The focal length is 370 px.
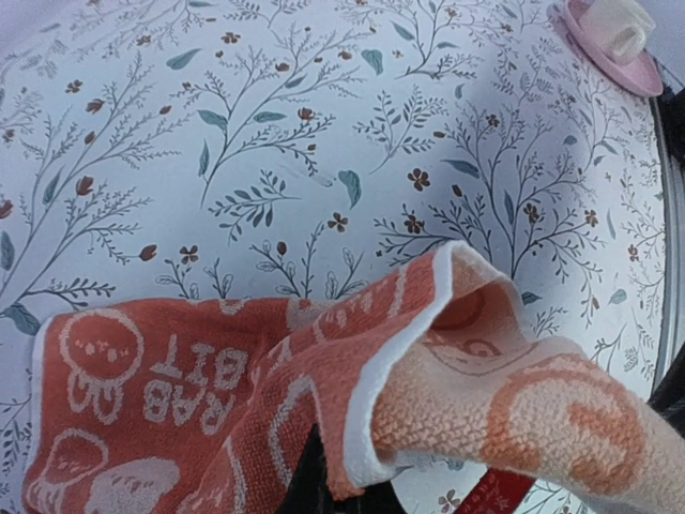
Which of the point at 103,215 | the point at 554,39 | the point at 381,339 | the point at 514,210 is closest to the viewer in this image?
the point at 381,339

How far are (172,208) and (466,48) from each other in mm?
307

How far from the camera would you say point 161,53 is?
25.1cm

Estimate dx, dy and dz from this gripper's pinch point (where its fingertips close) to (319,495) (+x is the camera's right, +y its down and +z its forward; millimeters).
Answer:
(-4, -5, -34)

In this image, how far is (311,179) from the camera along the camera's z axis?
23.2 cm

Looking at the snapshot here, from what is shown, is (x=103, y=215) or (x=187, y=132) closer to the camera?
(x=103, y=215)

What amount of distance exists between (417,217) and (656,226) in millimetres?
291

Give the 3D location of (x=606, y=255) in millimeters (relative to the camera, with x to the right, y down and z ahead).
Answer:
(230, 3, 258)

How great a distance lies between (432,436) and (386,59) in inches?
11.78

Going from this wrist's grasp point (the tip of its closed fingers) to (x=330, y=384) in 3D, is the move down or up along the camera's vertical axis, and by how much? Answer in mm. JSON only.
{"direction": "up", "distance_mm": 22}

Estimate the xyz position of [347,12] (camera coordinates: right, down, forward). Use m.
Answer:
(0.007, -0.231, 0.301)

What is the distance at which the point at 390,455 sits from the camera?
6.4 cm

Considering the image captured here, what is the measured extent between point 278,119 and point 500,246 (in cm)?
18.0

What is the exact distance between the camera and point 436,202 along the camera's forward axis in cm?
24.2

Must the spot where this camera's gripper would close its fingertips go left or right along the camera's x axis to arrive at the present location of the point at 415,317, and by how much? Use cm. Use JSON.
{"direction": "right", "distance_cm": 1.8}

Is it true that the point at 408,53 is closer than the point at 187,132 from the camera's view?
No

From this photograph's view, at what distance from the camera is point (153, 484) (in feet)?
0.49

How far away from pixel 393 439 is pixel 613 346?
27.1 cm

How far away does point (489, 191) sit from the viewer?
25.4 cm

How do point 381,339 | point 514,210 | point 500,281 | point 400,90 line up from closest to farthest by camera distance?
1. point 381,339
2. point 500,281
3. point 514,210
4. point 400,90

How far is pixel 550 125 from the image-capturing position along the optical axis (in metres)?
0.30

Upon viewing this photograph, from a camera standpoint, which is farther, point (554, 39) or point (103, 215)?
point (554, 39)

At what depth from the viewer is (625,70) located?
36.7cm

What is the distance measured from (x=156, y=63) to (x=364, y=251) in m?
0.23

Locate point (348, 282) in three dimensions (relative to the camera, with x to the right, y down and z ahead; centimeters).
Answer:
(0.5, 1.8, 21.4)

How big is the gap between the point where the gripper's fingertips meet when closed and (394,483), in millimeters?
120

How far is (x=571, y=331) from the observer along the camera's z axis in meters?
0.23
